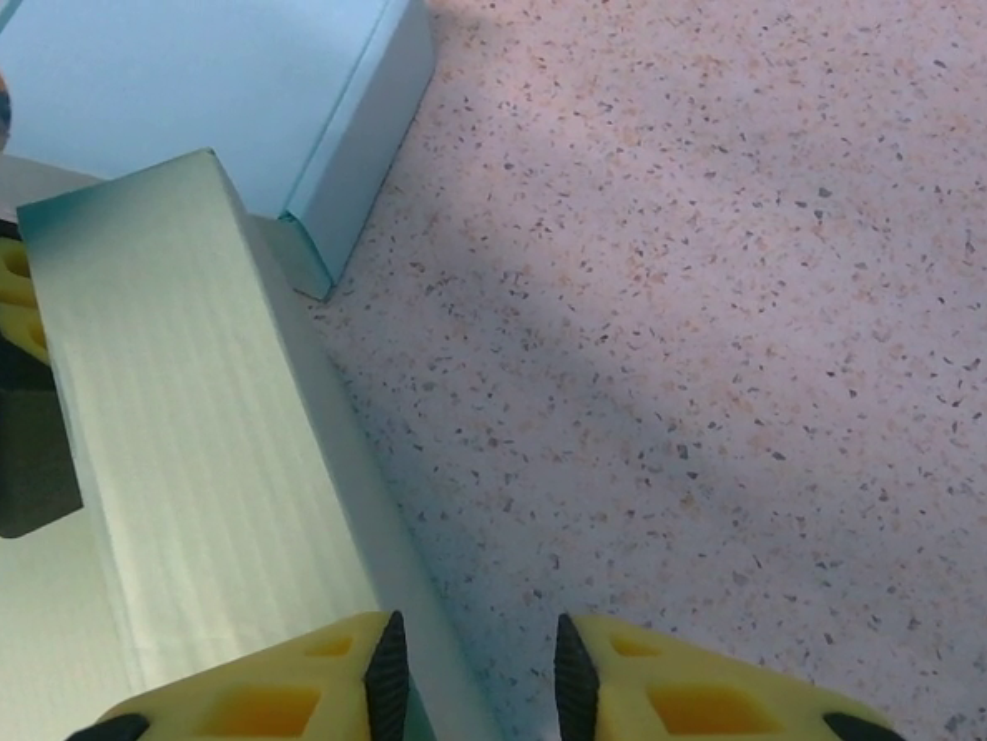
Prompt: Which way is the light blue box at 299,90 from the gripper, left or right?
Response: Left, that's it.

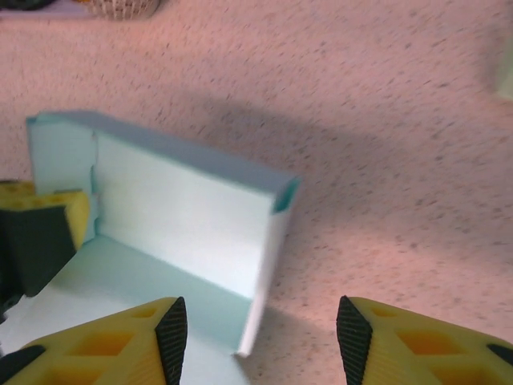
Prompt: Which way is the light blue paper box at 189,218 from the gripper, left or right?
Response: Left, that's it.

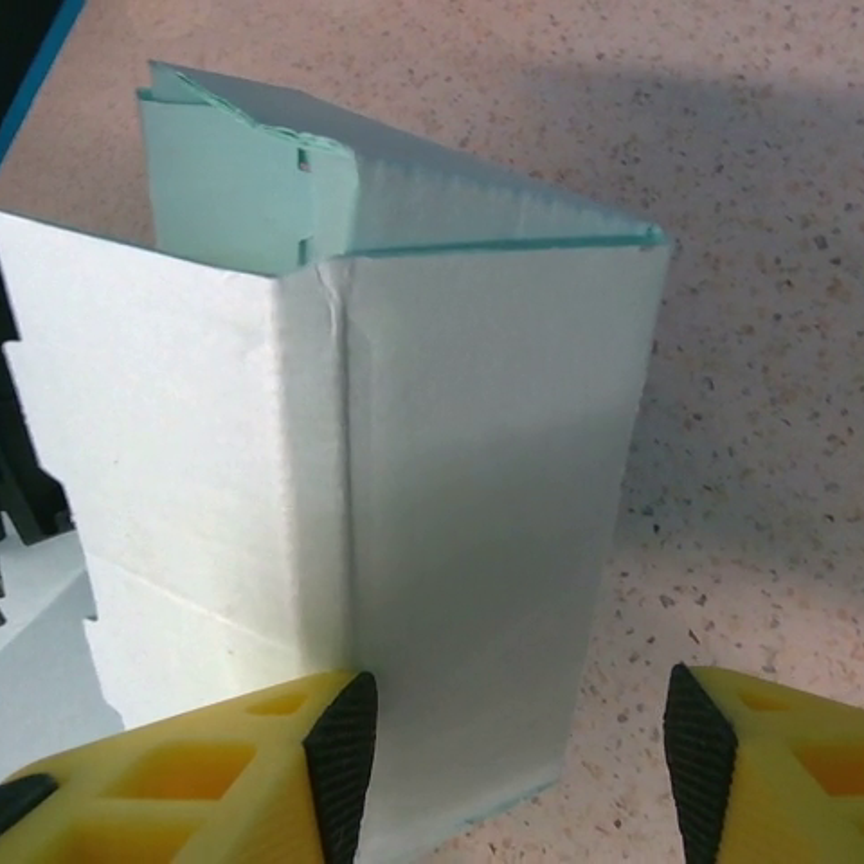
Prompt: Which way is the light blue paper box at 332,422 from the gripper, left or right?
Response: Left, that's it.

